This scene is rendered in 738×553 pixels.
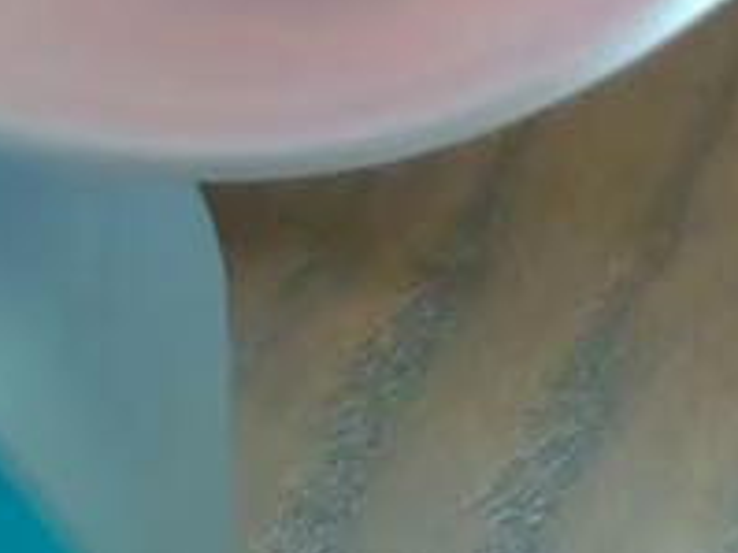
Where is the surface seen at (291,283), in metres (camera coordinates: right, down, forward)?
(-0.010, 0.001, 0.145)

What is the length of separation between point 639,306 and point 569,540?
29mm

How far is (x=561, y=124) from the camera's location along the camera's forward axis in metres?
0.144

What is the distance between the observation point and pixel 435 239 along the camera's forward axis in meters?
0.145

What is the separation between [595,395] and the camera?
14.8cm

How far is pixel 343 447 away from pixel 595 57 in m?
0.092

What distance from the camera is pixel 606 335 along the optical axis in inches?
5.80

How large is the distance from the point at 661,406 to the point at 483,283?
2.5cm

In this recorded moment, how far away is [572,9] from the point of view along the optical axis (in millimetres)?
65

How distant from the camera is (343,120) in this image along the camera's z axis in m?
0.063

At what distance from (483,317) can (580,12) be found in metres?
0.084

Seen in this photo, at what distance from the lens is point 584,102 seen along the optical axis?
0.471 ft

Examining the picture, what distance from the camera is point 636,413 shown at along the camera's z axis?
14.9 cm

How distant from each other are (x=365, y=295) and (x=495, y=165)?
0.070ft

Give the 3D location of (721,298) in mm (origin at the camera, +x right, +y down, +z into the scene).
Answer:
(39, 2, 147)

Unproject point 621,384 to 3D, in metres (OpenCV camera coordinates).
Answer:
(0.028, 0.012, 0.148)

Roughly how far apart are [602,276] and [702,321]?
1.2cm

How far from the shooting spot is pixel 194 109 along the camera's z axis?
6.4cm
